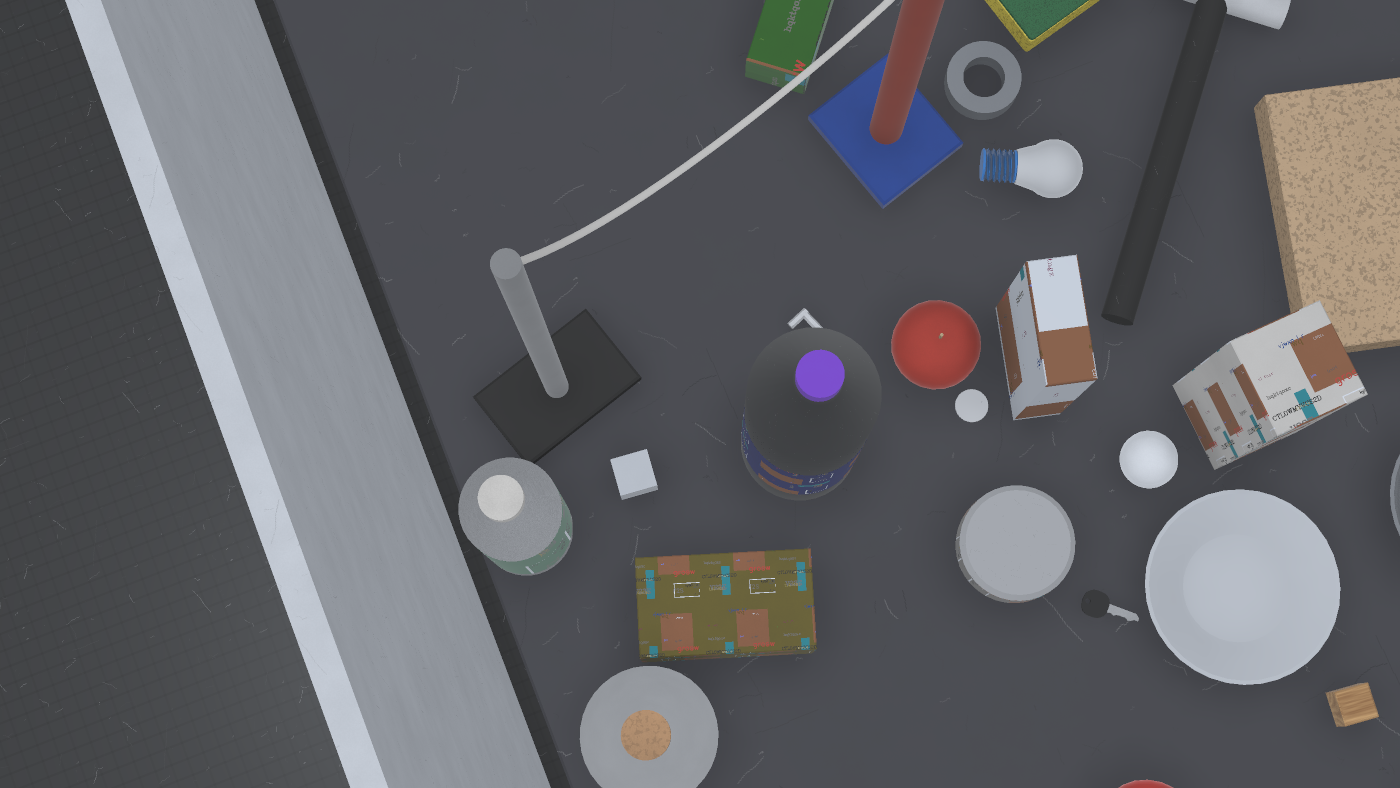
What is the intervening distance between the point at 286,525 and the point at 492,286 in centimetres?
44.4

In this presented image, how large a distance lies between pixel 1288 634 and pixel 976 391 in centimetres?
29.1

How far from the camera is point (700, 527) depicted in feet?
5.41

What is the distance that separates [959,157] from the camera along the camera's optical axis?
5.551ft

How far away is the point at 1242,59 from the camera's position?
67.07 inches

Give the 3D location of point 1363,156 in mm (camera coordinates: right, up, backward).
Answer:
(499, 179, -1654)

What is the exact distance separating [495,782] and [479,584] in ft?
2.05

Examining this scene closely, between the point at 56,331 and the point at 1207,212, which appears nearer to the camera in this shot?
the point at 1207,212

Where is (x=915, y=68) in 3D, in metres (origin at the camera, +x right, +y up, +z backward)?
(0.146, 0.221, -1.493)

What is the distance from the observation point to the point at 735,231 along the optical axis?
66.26 inches

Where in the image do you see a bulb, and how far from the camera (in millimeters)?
(1035, 167), 1651 millimeters

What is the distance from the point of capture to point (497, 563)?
5.157 feet

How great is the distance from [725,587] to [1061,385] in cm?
27.7

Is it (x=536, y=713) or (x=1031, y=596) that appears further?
(x=536, y=713)

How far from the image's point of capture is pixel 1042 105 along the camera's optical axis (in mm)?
1698

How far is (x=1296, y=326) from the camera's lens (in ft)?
4.86

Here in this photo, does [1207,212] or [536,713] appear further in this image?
[536,713]

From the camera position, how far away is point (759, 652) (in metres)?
1.56
